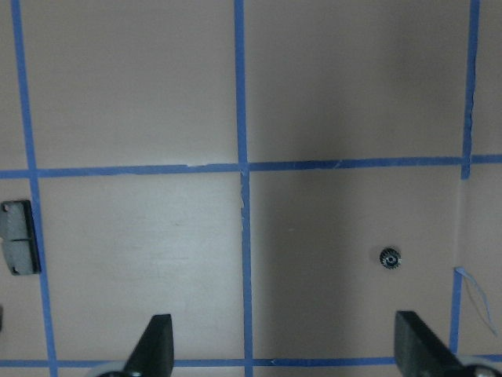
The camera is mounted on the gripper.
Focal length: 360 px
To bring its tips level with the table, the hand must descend 25.5 centimetres.
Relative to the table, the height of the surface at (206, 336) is 0.0 centimetres.
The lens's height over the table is 40.5 centimetres.
